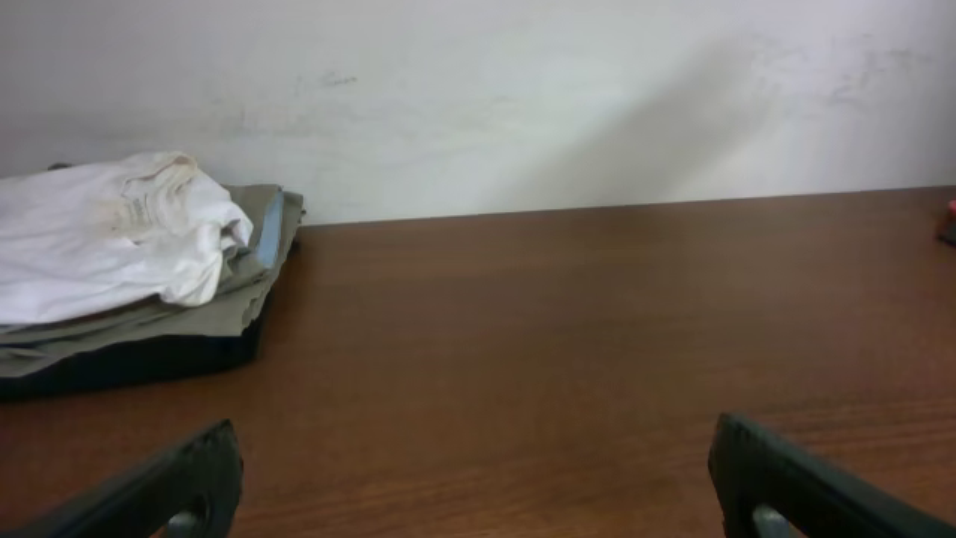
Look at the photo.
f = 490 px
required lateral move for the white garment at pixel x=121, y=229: left
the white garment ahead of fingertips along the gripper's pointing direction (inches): 11.6
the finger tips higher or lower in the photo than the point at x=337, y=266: lower
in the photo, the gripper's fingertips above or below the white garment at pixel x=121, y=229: below
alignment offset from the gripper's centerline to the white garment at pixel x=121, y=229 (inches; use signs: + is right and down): -11.5, 2.8
